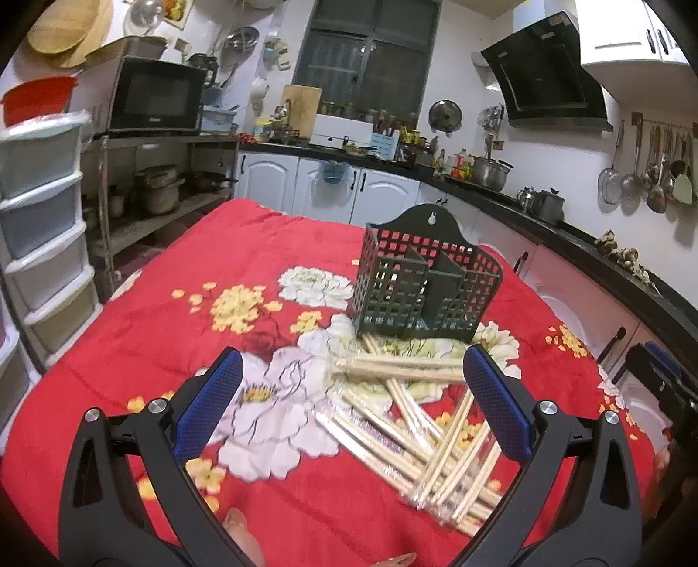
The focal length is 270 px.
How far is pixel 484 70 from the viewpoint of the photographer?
1.678 m

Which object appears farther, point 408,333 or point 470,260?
point 470,260

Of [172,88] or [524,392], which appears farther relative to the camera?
[172,88]

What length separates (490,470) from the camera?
0.159 m

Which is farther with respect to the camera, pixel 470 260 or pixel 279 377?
pixel 470 260

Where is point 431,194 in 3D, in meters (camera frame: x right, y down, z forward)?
(0.495, -0.497, 1.507)

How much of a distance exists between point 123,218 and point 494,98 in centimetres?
265.5

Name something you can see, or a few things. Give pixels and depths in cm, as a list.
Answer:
- dark green perforated utensil holder [425, 288]: 30.7 cm
- red flowered tablecloth [196, 279]: 34.2 cm

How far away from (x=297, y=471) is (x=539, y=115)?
1.799 meters

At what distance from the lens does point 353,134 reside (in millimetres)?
2037

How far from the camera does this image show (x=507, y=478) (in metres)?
0.159

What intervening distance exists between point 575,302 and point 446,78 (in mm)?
2270

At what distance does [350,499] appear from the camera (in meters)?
0.141

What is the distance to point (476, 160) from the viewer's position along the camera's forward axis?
4.416ft

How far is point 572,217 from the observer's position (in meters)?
0.949

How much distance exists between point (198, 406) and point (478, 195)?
117.1cm

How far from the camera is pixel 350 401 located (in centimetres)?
22.7

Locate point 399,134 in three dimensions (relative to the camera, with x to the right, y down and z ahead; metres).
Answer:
(0.430, -1.213, 2.016)
